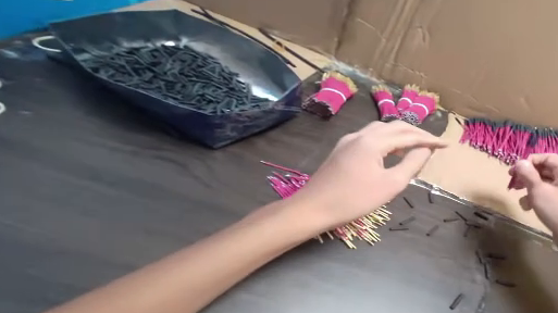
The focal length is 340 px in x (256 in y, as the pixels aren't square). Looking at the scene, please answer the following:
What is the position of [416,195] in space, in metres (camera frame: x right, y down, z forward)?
(0.147, 0.060, 0.376)

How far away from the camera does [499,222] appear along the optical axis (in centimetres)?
34.5

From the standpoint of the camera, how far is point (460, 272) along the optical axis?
11.79 inches

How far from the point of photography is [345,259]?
31.1 centimetres

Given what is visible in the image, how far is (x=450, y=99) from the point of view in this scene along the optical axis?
0.503 metres

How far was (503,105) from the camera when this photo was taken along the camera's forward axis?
1.486 ft

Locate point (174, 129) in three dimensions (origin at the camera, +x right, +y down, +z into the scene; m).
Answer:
(-0.091, -0.036, 0.415)

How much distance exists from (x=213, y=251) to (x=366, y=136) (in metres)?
0.138

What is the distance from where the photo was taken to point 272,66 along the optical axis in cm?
45.0

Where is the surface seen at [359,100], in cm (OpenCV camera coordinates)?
(11.2, -11.3, 52.4)

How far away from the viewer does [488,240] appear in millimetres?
329

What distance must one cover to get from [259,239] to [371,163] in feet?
0.317

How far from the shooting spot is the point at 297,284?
29.3 centimetres

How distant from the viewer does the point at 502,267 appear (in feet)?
0.980
